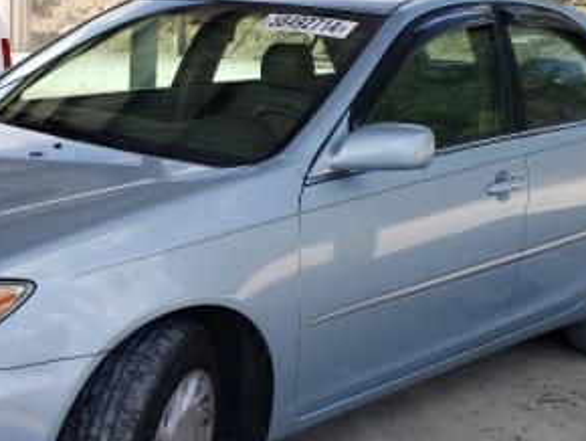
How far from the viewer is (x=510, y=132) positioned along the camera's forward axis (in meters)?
4.07

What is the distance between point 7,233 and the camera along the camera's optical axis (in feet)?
8.70

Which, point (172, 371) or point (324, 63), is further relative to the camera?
point (324, 63)

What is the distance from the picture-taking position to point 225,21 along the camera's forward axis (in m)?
3.99

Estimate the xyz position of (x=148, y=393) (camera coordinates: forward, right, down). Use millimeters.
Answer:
(2745, -347, 416)

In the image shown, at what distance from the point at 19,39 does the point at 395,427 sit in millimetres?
25968

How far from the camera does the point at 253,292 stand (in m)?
3.02

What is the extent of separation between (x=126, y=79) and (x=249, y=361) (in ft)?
4.20

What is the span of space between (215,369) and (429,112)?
120 cm

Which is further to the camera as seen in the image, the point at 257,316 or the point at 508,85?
the point at 508,85

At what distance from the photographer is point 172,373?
2824 millimetres

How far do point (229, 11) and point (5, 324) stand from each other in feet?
6.10

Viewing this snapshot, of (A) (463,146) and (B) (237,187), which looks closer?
(B) (237,187)

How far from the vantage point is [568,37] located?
4.62 meters

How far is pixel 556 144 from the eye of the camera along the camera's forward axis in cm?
426

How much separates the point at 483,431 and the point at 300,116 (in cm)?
148

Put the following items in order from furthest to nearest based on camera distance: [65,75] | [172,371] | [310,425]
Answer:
[65,75]
[310,425]
[172,371]

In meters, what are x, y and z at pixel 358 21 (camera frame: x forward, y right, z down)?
(3.74, 0.21, -0.63)

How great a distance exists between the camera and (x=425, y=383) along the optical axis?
15.0ft

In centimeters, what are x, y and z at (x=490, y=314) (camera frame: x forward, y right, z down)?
(406, 68, 33)

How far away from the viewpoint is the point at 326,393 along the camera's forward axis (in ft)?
11.2

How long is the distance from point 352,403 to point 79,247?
126 cm

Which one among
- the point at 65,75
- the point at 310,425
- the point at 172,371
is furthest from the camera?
the point at 65,75
